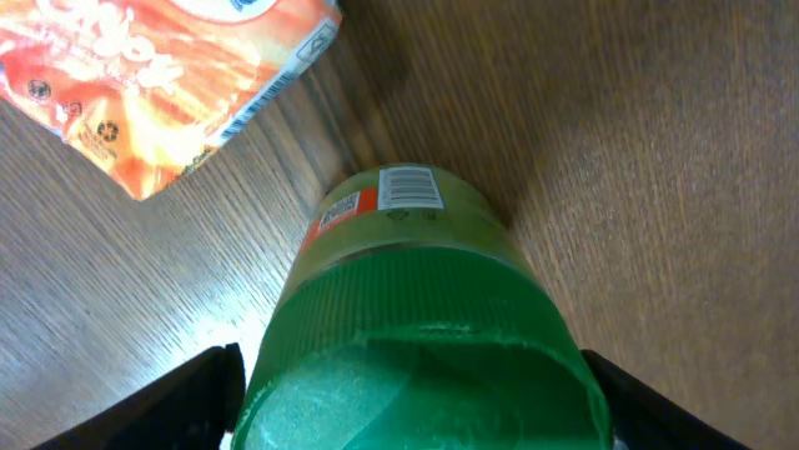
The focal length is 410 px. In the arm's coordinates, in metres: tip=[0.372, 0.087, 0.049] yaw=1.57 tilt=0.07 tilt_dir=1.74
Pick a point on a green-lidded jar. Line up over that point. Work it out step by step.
Green-lidded jar: pixel (420, 356)
Where the gripper would land: (384, 252)
Gap right in the picture ~ 0.003 m
Gap up in the picture ~ 0.023 m (as if seen from straight overhead; perspective puts the point's pixel below the landing spot)
Picture right, in the arm's axes = (cos(yaw), sin(yaw)) = (cos(1.57), sin(1.57)) = (0.001, 1.000)
Picture up, in the arm's axes = (-sin(yaw), cos(yaw)) = (-1.000, 0.001)
Move = gap right * picture right + gap up * picture up = 0.003 * (0.001, 1.000) + 0.023 * (-1.000, 0.001) = (-0.023, 0.003) m
Goal = tip + move = (0.372, 0.087) + (-0.023, 0.003) = (0.349, 0.090) m
Distance to move = sqrt((-0.023)**2 + 0.003**2) = 0.023 m
Lined up to begin with (within 0.02 m)? 0.023 >= 0.02, so no
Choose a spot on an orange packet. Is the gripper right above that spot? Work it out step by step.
Orange packet: pixel (145, 75)
Where the gripper would land: (384, 252)
Gap right in the picture ~ -0.058 m
Gap up in the picture ~ 0.063 m
Picture right, in the arm's axes = (cos(yaw), sin(yaw)) = (cos(1.57), sin(1.57)) = (0.001, 1.000)
Picture up, in the arm's axes = (-sin(yaw), cos(yaw)) = (-1.000, 0.001)
Move = gap right * picture right + gap up * picture up = -0.058 * (0.001, 1.000) + 0.063 * (-1.000, 0.001) = (-0.063, -0.058) m
Goal = tip + move = (0.372, 0.087) + (-0.063, -0.058) = (0.309, 0.029) m
Distance to move = sqrt((-0.063)**2 + (-0.058)**2) = 0.086 m
Lined up (within 0.02 m)? 0.086 >= 0.02, so no
